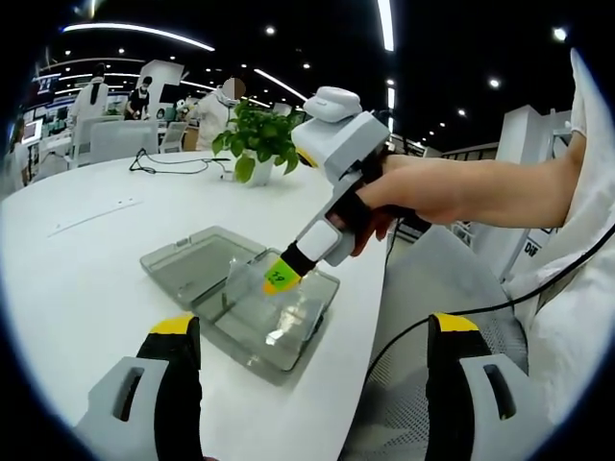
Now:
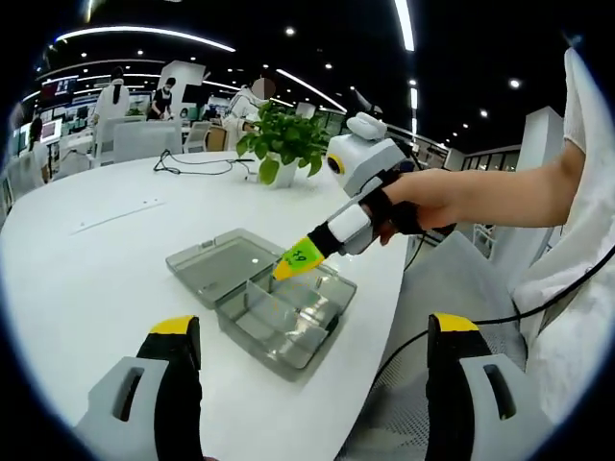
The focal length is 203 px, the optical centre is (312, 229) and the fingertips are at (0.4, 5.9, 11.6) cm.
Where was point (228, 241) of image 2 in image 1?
[204, 239]
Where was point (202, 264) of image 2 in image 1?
[178, 263]
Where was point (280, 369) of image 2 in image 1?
[265, 372]
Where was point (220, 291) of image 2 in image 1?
[197, 291]
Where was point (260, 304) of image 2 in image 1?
[240, 304]
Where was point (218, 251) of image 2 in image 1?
[194, 249]
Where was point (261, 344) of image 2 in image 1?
[243, 346]
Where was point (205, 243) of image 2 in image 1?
[180, 242]
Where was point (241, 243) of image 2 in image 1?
[218, 241]
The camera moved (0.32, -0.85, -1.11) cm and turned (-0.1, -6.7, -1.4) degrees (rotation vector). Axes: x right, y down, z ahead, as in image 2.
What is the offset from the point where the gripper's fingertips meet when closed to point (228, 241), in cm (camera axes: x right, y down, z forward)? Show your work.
Match in image 1: (204, 239)
Lens distortion: small
Without the rotation = (204, 239) rotated by (0.1, 6.7, 1.4) degrees = (233, 236)
Shift in x = 233 - 228 = 5 px, too small to triangulate
Depth ≈ 32.6 cm
Right of the camera ≈ -14.4 cm
Down from the camera ≈ 2.1 cm
Offset = (right, down, depth) - fingertips = (-14.4, 2.1, 32.6) - (0.4, 5.9, 11.6) = (-14.8, -3.8, 21.0) cm
Is that point where the fingertips would close? no
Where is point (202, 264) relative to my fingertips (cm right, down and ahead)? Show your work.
Match in image 1: (178, 263)
Lens distortion: too large to triangulate
Depth ≈ 25.7 cm
Right of the camera ≈ -15.8 cm
Down from the camera ≈ 5.0 cm
Offset = (right, down, depth) - fingertips = (-15.8, 5.0, 25.7) - (0.4, 5.9, 11.6) = (-16.2, -0.9, 14.1) cm
Is that point where the fingertips would close? no
